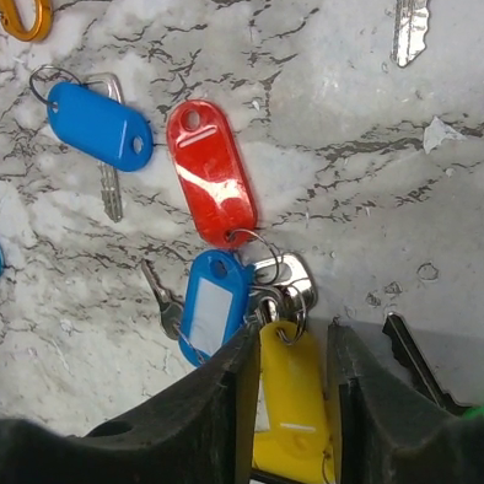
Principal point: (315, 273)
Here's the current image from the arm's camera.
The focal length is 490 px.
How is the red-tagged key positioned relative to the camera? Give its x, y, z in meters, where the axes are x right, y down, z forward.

(-0.036, -0.040, 0.154)

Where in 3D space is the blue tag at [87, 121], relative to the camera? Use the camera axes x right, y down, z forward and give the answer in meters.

(-0.081, -0.054, 0.171)

